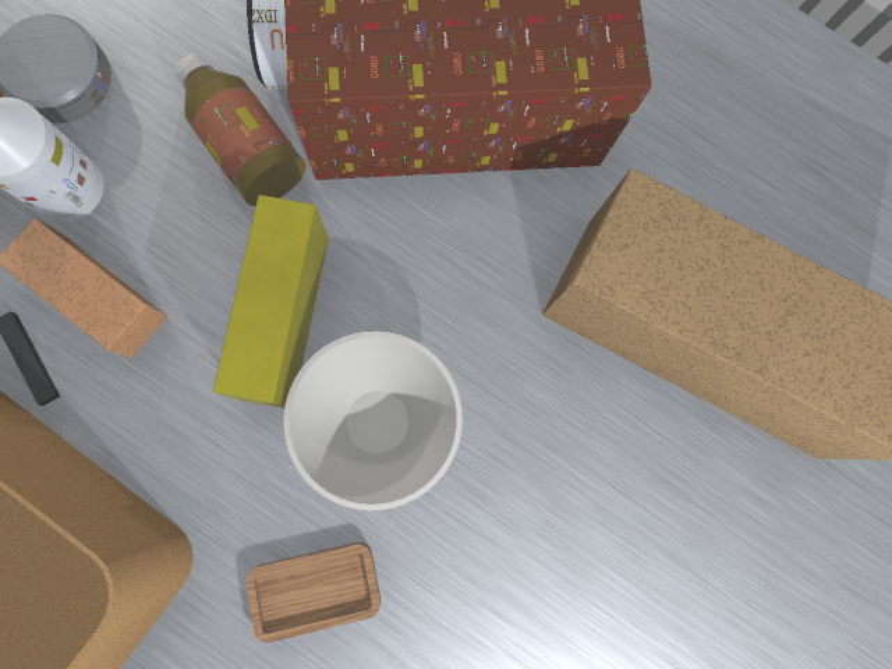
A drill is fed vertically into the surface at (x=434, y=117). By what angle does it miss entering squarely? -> 90 degrees
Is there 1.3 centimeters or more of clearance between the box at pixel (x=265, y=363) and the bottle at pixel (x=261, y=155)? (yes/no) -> yes
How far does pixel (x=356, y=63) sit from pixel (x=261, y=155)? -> 11.4 centimeters
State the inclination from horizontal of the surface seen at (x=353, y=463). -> 53 degrees
